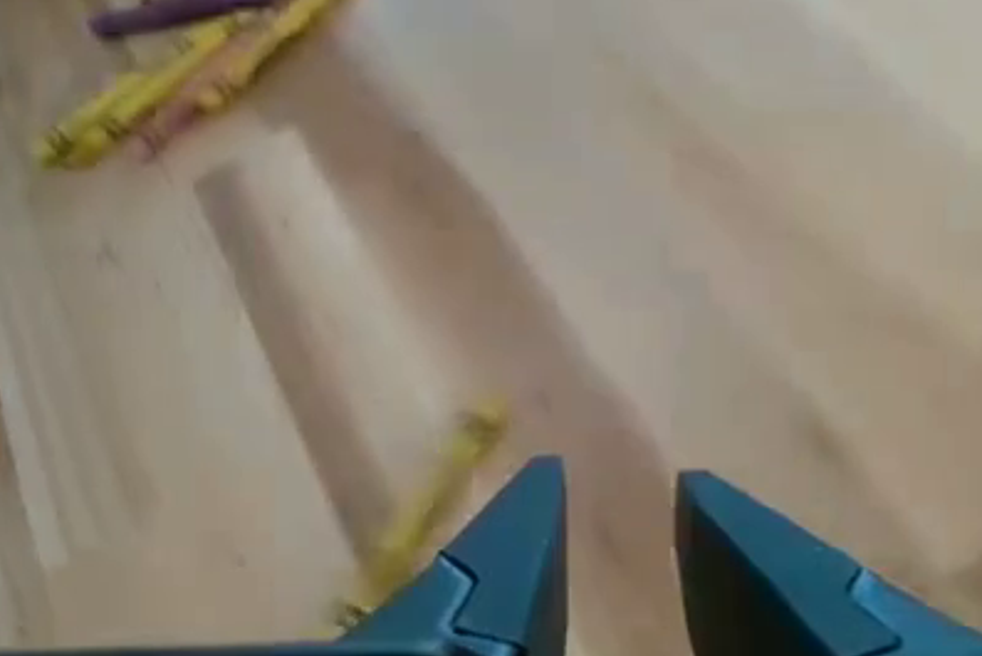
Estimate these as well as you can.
side offset the lone yellow crayon @ (x=421, y=511):
left: 5.1cm
gripper advance to level with the lone yellow crayon @ (x=421, y=511):
10.1cm
